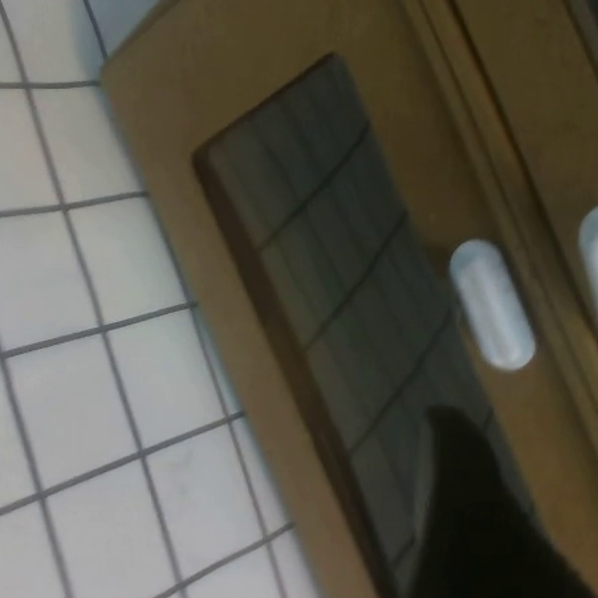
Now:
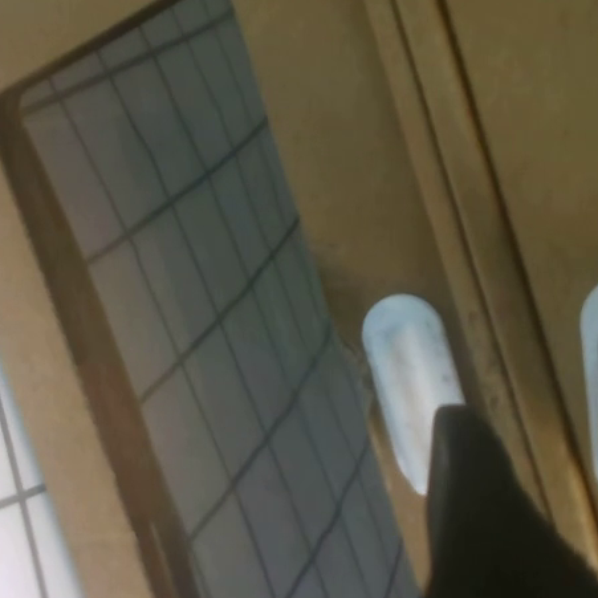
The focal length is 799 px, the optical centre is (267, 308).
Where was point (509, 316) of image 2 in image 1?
[539, 243]
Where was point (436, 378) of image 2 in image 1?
[500, 290]
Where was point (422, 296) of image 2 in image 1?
[485, 238]
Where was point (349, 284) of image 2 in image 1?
[438, 238]
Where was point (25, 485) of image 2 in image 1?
[230, 412]
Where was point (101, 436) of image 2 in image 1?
[281, 369]
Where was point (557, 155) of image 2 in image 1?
[554, 140]
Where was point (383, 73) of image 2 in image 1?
[445, 104]
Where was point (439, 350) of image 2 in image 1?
[499, 272]
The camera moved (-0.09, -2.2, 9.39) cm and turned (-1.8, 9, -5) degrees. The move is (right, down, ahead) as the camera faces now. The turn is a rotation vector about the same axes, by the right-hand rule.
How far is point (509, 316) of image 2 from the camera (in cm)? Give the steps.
In image 1: (539, 243)
Lens distortion: small
Corrected for the turn = (539, 243) rotated by (1.8, -9, 5) degrees = (411, 238)
Parallax in x = 411 - 509 = -98 px
Pixels from centre = 411 - 267 = 144 px
Depth = (focal length * move right - pixels from centre * move ahead) / parallax = (799 * (-0.09) - 144 * 9.39) / (-98) = (-71.91 - 1352.16) / (-98) = -1424.07 / (-98) = 14.5 cm
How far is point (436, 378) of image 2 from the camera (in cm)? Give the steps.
In image 1: (500, 290)
Lens distortion: small
Corrected for the turn = (500, 290) rotated by (1.8, -9, 5) degrees = (371, 280)
Parallax in y = 280 - 378 = -98 px
Pixels from centre = 280 - 308 = -28 px
Depth = (focal length * move down - pixels from centre * move ahead) / parallax = (799 * (-2.2) - (-28) * 9.39) / (-98) = (-1757.8 - (-262.92)) / (-98) = -1494.88 / (-98) = 15.3 cm
